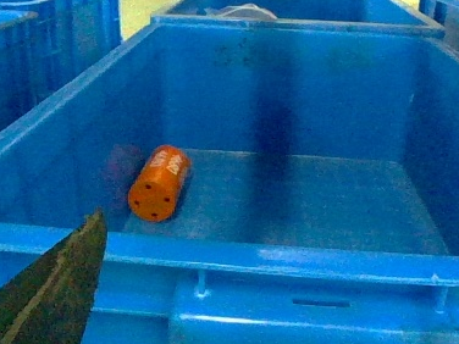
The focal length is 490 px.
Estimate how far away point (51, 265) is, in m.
0.08
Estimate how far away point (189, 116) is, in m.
0.59
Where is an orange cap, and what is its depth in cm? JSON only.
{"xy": [158, 184], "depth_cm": 44.6}
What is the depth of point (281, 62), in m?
0.56
